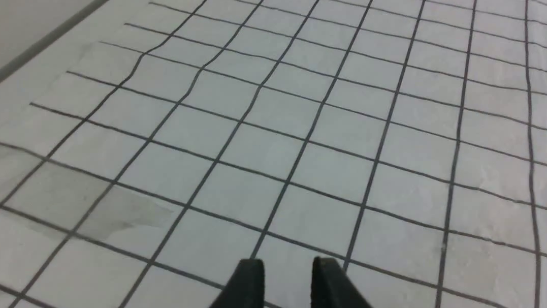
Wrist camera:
The actual distance between the spot at pixel (364, 45) and the spot at pixel (191, 122) is close to 170mm.
The vector from the spot at pixel (418, 191) to the spot at pixel (331, 197) has a length of 54mm.
Looking at the spot at pixel (191, 122) and the spot at pixel (437, 275), the one further back is the spot at pixel (191, 122).
Between the spot at pixel (437, 275) and the spot at pixel (208, 230), the distance is 122mm.
